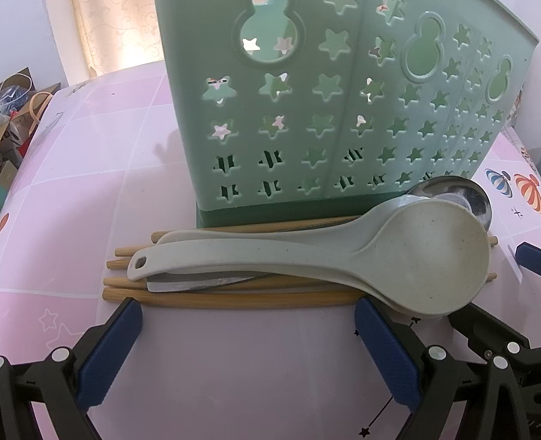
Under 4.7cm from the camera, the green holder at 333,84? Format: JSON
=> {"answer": false}
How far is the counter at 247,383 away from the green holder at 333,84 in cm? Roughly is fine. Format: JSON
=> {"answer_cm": 12}
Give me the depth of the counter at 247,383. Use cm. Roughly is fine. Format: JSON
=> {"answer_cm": 9}
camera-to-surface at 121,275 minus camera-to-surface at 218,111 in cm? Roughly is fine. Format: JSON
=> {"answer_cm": 3}
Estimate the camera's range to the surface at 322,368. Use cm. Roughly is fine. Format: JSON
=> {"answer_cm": 10}
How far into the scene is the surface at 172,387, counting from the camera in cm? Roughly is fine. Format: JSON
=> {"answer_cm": 9}
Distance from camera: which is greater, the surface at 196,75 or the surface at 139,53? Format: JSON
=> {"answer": "surface at 139,53"}
